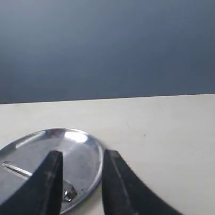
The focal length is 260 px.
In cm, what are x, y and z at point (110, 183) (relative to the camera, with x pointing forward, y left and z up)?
(9.8, -0.1, -2.8)

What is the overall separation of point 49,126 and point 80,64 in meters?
0.386

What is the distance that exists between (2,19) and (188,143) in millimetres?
806

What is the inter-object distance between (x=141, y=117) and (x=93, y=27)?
16.60 inches

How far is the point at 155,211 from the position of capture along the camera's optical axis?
7.4 cm

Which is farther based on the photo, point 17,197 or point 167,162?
point 167,162

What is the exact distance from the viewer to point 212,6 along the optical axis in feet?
2.644

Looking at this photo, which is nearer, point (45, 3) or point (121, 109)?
point (121, 109)

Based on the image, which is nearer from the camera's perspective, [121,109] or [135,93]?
[121,109]

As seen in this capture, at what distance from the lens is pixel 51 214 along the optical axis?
0.086 m

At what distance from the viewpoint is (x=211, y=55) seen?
2.855 ft

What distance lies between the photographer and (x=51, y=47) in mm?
976

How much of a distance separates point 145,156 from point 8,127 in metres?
0.380

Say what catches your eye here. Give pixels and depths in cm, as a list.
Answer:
- plate (29, 153): 57.7 cm

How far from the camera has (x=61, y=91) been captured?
3.511 ft

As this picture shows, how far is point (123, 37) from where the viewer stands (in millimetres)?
903

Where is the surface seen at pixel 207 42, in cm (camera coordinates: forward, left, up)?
(85.5, -31.1, 20.4)

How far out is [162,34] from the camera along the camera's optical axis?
0.872 meters
